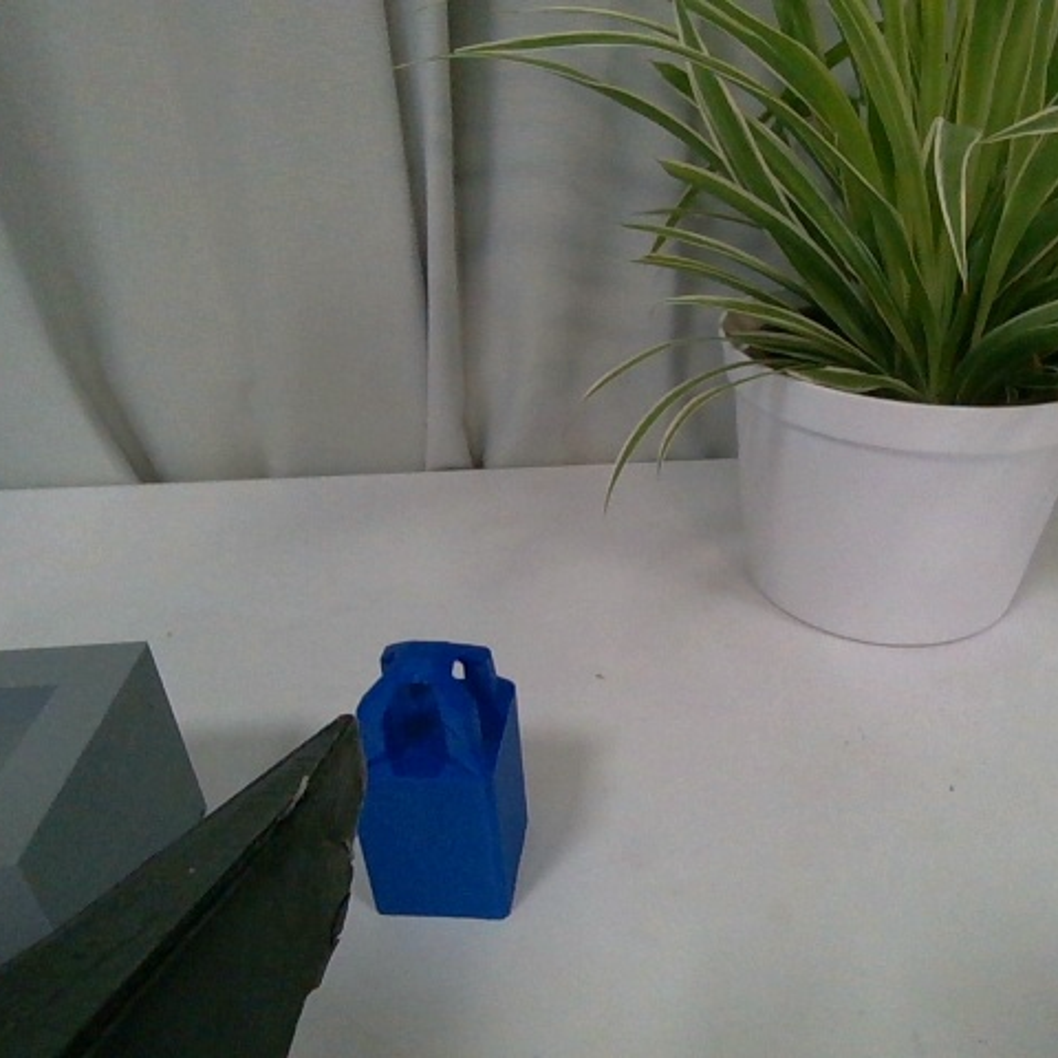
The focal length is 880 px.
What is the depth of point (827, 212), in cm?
36.4
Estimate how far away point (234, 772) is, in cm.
34.9
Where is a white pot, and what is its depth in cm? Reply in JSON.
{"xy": [895, 516], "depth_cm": 36.9}
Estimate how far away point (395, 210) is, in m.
0.474
